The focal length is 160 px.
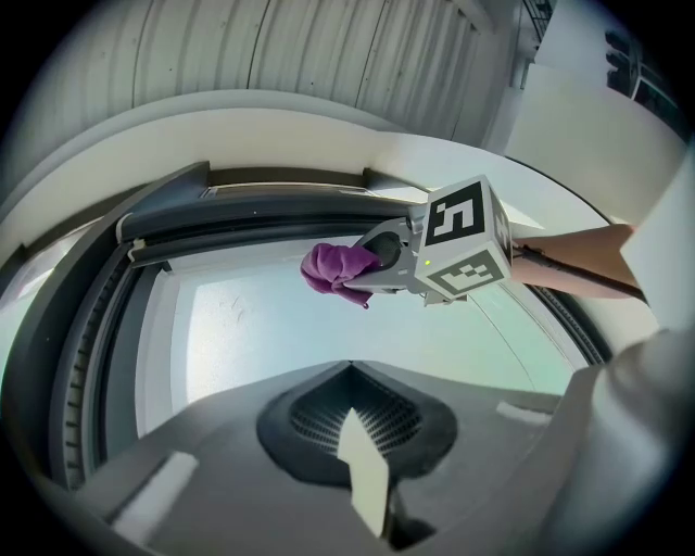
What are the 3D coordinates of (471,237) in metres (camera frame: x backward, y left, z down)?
(-0.092, -0.081, -0.028)

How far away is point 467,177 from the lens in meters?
0.482

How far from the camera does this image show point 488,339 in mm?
244

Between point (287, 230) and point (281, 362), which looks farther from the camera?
point (287, 230)

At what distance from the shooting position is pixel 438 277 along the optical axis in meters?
0.120

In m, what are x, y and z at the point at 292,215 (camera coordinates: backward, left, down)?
(-0.218, 0.082, -0.093)

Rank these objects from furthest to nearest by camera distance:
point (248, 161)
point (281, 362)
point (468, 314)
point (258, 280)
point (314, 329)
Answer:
point (248, 161)
point (468, 314)
point (258, 280)
point (314, 329)
point (281, 362)

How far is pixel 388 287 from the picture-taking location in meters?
0.180

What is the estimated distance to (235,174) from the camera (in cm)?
62.3

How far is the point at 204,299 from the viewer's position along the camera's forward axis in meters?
0.179

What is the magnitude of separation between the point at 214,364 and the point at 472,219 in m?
0.263

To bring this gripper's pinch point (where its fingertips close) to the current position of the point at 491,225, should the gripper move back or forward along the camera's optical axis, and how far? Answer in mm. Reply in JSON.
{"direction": "back", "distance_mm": 27}

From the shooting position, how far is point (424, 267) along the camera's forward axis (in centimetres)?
12.1

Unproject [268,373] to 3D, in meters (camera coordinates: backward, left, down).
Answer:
(-0.144, 0.082, 0.095)

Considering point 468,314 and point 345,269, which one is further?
point 468,314

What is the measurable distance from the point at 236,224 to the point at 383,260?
0.202 m

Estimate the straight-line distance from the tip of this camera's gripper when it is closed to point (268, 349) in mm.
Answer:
112

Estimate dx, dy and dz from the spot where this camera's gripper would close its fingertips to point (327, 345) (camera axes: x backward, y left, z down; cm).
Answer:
(-7.3, 3.4, 2.4)

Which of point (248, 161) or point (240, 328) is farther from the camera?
point (248, 161)

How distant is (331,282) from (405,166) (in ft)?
2.703

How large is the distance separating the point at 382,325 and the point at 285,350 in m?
0.132

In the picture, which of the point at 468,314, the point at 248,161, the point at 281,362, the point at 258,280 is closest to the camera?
the point at 281,362

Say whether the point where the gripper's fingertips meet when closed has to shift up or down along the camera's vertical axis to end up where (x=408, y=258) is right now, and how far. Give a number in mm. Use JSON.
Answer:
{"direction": "up", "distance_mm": 76}

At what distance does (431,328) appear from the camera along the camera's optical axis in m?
0.237

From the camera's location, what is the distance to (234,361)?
0.460 ft

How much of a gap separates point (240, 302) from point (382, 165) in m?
1.025

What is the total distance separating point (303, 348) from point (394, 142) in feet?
3.404
